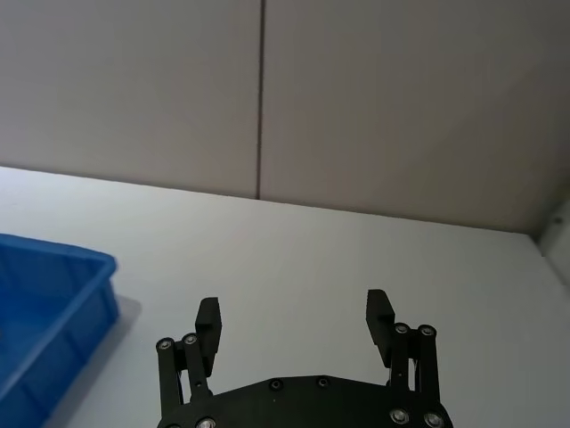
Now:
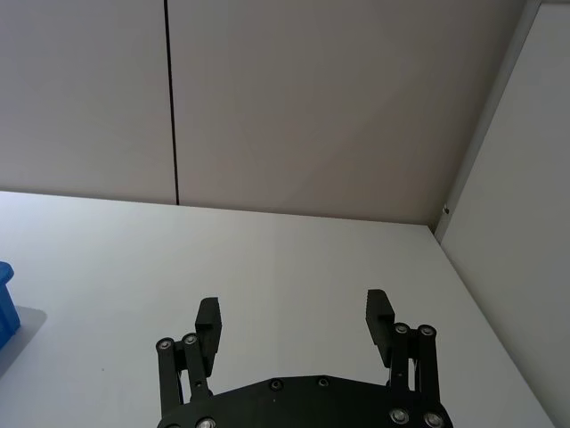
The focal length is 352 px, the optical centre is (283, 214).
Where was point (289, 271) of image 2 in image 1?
[375, 277]
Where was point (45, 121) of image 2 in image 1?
[138, 114]
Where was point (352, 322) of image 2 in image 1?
[448, 340]
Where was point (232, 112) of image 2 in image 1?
[321, 106]
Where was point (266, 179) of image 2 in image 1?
[350, 177]
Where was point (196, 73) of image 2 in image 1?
[287, 65]
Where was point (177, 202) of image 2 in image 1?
[257, 197]
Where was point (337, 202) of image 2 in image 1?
[425, 204]
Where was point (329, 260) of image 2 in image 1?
[418, 268]
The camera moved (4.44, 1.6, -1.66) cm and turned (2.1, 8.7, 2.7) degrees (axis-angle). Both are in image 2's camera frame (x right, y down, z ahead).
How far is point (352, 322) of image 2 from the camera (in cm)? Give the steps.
Match in image 1: (448, 340)
Lens distortion: small
Without the rotation = (448, 340) rotated by (-2.1, -8.7, -2.7) degrees = (394, 341)
Shift in x = 394 - 352 = 42 px
Pixels from centre = 394 - 283 = 111 px
Depth = (focal length * move right - pixels from centre * move ahead) / shift = (352 * 4.44 - 111 * (-1.66)) / 42 = (1562.88 - (-184.26)) / 42 = 1747.14 / 42 = 41.6 cm
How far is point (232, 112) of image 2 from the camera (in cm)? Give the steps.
Match in image 1: (321, 106)
Lens distortion: small
Without the rotation = (321, 106) rotated by (-2.1, -8.7, -2.7) degrees = (263, 120)
Shift in x = 263 - 232 = 31 px
Pixels from centre = 263 - 283 = -20 px
Depth = (focal length * move right - pixels from centre * move ahead) / shift = (352 * 4.44 - (-20) * (-1.66)) / 31 = (1562.88 - 33.2) / 31 = 1529.68 / 31 = 49.3 cm
